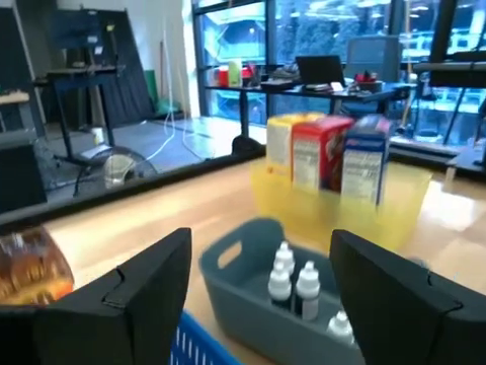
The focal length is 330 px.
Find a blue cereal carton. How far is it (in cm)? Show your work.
Location: (367, 137)
Endpoints: (343, 154), (385, 160)
Size in pixels = sqrt((385 - 343)**2 + (160 - 154)**2) = 42 px
True size ~ 4.1 cm
Depth = focal length * true size / size in pixels = 330 * 4.1 / 42 = 32.2 cm
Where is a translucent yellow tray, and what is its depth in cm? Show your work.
Location: (313, 213)
Endpoints: (257, 207), (420, 207)
Size in pixels = 420 - 257 = 163 px
True size ~ 18.9 cm
Depth = focal length * true size / size in pixels = 330 * 18.9 / 163 = 38.3 cm
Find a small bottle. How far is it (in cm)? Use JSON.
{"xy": [279, 285], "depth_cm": 25.3}
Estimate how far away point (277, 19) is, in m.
3.762
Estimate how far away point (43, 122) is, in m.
3.462
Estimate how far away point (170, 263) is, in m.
0.081
